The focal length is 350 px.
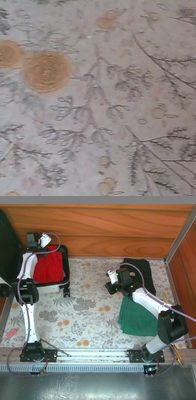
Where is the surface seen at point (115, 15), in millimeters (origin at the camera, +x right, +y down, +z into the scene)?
(16, -70, 305)

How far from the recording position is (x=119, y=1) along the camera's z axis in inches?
12.26

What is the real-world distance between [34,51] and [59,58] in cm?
2.3

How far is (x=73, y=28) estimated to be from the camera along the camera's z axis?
11.92 inches

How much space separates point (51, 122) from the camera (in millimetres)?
267

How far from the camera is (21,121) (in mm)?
269

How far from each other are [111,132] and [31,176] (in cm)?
6.7

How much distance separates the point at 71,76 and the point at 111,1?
8.0 cm

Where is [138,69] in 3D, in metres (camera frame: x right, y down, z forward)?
(0.032, -0.022, 0.281)

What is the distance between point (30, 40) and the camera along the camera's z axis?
0.987ft

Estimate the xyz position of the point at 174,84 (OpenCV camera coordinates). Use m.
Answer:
(0.059, -0.010, 0.272)

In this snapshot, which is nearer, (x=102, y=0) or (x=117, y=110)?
(x=117, y=110)

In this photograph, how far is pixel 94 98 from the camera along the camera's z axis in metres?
0.273

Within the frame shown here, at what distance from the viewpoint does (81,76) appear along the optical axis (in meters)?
0.282

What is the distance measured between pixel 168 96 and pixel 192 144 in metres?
0.042

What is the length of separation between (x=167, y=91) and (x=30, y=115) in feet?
0.355

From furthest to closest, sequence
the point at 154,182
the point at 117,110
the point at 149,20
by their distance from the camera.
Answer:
the point at 149,20 → the point at 117,110 → the point at 154,182

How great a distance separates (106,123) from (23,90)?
2.86 inches

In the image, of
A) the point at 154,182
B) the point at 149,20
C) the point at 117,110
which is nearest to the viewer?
the point at 154,182

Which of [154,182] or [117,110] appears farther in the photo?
[117,110]

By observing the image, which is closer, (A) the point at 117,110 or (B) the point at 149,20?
(A) the point at 117,110

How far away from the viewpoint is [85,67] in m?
0.285

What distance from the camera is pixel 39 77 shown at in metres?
0.285
